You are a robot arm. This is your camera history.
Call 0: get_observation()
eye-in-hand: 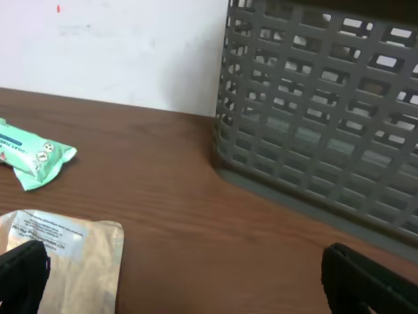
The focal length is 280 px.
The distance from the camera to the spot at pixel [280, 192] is 40.2 cm.
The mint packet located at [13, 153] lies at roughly 32.6 cm from the camera.
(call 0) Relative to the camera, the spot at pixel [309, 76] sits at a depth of 30.6 cm.
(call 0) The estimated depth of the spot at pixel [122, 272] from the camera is 26.7 cm.
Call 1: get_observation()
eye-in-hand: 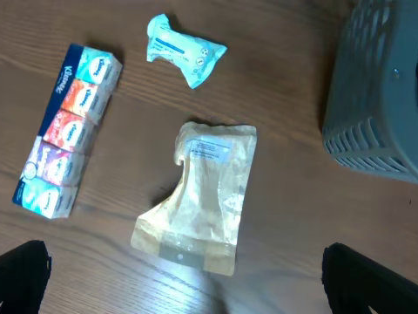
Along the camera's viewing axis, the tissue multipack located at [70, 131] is 40.7 cm out.
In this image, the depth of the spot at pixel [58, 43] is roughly 48.6 cm.
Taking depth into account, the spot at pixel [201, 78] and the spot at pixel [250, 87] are 8.0 cm apart.
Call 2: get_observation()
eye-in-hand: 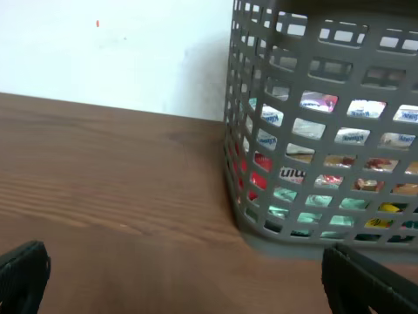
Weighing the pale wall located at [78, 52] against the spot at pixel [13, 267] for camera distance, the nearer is the spot at pixel [13, 267].
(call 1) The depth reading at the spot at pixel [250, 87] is 46.3 cm.
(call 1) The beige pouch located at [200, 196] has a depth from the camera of 41.2 cm.
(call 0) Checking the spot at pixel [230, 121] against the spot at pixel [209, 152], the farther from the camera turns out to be the spot at pixel [209, 152].
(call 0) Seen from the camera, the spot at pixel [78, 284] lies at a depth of 22.7 cm.
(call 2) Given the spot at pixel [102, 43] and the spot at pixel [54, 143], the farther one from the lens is the spot at pixel [102, 43].
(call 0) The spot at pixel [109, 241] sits 27.5 cm from the camera.
